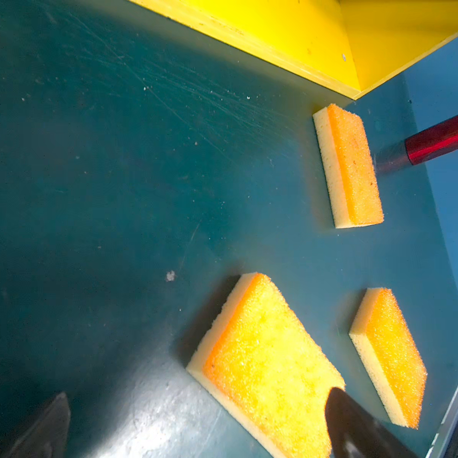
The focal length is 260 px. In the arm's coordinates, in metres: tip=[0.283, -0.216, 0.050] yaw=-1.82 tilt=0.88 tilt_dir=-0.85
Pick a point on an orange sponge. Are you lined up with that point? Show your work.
Orange sponge: pixel (259, 363)
Where the gripper would land if lowered vertically: (146, 377)
Error right in the image: about 0.059 m
Error up in the image: about 0.003 m
Image right, in the arm's axes = (cos(yaw), sin(yaw)) = (cos(-1.82), sin(-1.82)) = (-0.247, -0.969)
Image up, in the arm's axes = (-sin(yaw), cos(yaw)) = (0.969, -0.247)
Move = error right * image right + error up * image up = 0.059 * (-0.247, -0.969) + 0.003 * (0.969, -0.247) = (-0.012, -0.058) m
Target = tip + move = (0.283, -0.216) + (-0.012, -0.058) = (0.271, -0.274) m
Length of the move = sqrt((-0.012)^2 + (-0.058)^2) = 0.059 m
Lined up (within 0.02 m)? 0.059 >= 0.02, so no
